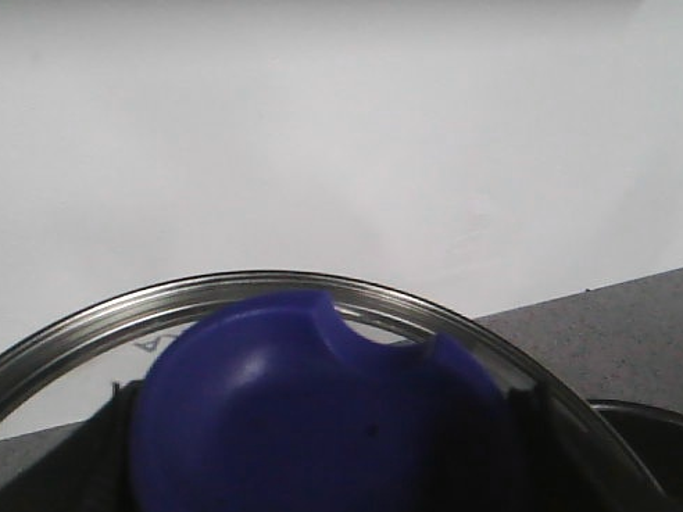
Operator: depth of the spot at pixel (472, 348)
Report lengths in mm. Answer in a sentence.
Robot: I'd say 195 millimeters.
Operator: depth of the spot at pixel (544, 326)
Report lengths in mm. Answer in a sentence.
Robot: I'd say 538 millimeters.
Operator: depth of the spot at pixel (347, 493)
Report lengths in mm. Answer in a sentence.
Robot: I'd say 96 millimeters.
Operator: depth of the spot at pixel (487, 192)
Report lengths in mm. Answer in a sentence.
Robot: I'd say 454 millimeters.
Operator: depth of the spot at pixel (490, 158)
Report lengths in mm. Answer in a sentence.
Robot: I'd say 437 millimeters.
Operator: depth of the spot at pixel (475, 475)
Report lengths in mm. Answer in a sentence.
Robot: I'd say 97 millimeters.
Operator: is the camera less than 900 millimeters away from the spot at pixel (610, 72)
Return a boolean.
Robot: true
